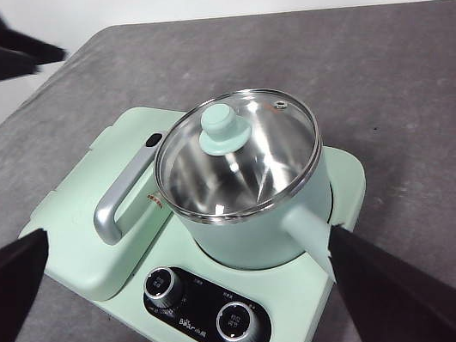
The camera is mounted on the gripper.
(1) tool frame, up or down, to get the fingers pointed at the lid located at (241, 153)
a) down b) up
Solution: a)
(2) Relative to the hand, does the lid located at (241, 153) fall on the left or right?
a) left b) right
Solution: b)
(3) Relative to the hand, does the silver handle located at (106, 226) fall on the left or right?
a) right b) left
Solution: b)
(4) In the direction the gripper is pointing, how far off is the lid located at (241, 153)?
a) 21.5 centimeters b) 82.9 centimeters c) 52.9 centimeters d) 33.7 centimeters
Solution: a)
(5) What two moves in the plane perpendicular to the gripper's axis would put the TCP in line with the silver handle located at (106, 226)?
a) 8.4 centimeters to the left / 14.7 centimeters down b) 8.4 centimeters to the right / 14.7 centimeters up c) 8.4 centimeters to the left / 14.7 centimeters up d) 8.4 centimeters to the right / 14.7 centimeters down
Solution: a)
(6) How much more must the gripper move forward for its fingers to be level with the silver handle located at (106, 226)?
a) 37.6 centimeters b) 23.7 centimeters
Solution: b)
